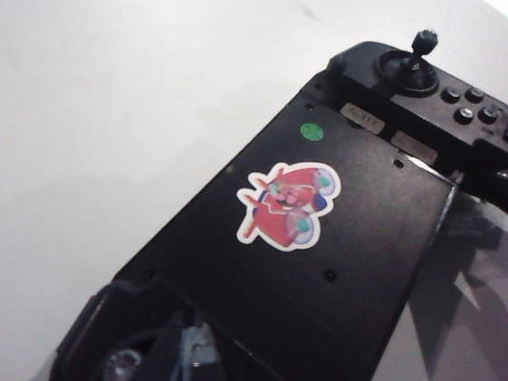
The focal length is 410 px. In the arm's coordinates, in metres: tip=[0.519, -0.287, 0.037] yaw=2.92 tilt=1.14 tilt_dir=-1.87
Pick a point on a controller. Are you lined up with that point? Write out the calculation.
Controller: pixel (279, 276)
Spot straight below the gripper: (170, 374)
Offset right in the picture ≈ 0.033 m
Offset up in the picture ≈ 0.027 m
Picture right, in the arm's axes = (cos(yaw), sin(yaw)) = (cos(2.92), sin(2.92)) = (-0.976, 0.220)
Picture up, in the arm's axes = (-sin(yaw), cos(yaw)) = (-0.220, -0.976)
Move = offset right × picture right + offset up × picture up = 0.033 × (-0.976, 0.220) + 0.027 × (-0.220, -0.976) = (-0.038, -0.019) m
New position = tip + move = (0.519, -0.287) + (-0.038, -0.019) = (0.481, -0.306) m
Length of the move = √((-0.038)² + (-0.019)²) = 0.042 m
Lined up (within 0.02 m)? 0.042 ≥ 0.02, so no
